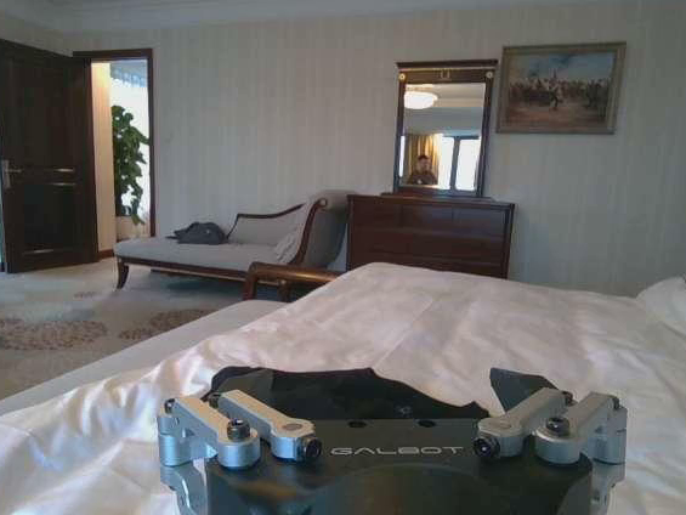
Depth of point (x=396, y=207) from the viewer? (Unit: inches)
126.6 in
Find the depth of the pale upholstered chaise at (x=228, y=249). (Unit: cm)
356.0 cm
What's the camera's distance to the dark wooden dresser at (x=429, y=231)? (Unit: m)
3.160 m
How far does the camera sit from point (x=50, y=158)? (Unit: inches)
164.8 in
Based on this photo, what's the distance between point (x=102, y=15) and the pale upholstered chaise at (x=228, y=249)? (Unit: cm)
251.4 cm
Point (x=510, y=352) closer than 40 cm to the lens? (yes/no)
no
